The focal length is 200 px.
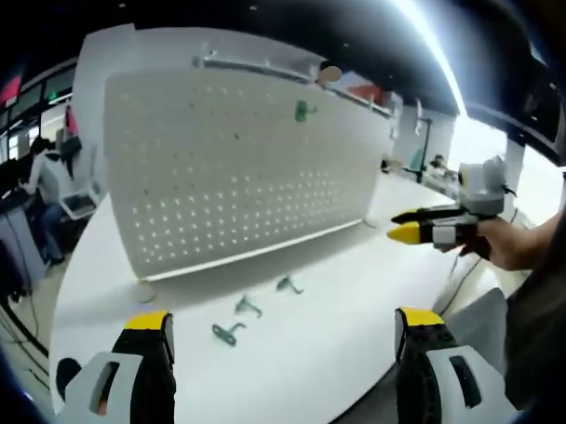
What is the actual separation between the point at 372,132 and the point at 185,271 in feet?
1.976

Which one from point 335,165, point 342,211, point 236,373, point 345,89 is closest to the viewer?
point 236,373

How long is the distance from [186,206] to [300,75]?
2.766 metres

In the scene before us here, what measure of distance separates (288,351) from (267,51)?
3.398 metres

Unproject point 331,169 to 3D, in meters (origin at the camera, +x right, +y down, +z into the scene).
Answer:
(0.120, -0.105, 0.470)

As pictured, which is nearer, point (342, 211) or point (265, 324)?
point (265, 324)

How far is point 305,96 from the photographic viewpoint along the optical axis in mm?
343

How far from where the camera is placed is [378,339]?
0.251 metres

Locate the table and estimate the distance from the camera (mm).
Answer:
(316, 356), 228 mm

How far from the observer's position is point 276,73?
7.301 ft

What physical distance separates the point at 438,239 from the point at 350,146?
0.352m

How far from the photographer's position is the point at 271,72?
7.045ft

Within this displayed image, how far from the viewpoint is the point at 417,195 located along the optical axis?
118.1cm

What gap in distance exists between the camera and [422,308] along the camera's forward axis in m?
0.306

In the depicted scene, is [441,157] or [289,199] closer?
[289,199]

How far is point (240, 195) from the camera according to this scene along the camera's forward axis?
0.360 metres

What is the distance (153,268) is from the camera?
1.004 ft

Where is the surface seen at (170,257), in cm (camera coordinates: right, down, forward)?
(-21.1, 8.3, 32.2)
